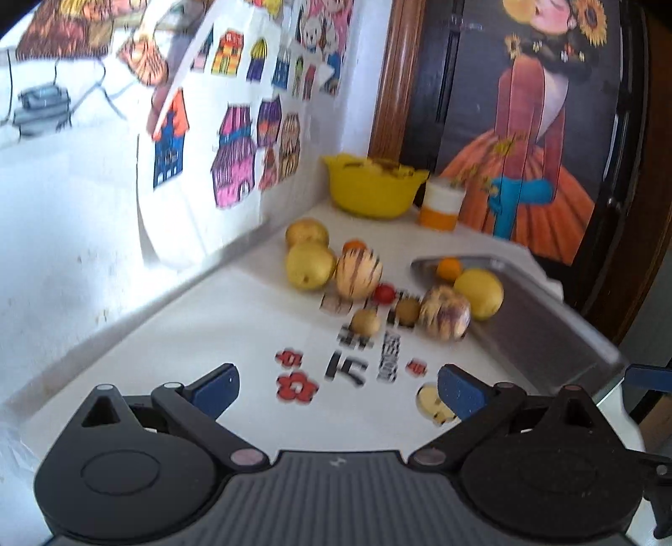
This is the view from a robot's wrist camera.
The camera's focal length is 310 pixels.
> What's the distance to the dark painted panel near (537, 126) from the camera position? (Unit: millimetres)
708 mm
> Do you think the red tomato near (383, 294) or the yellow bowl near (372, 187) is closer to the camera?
The red tomato
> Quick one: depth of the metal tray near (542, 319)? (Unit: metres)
0.354 m
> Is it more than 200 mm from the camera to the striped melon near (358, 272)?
Yes
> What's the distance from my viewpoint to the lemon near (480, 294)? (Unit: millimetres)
318 mm
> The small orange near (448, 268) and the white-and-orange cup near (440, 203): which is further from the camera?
The white-and-orange cup
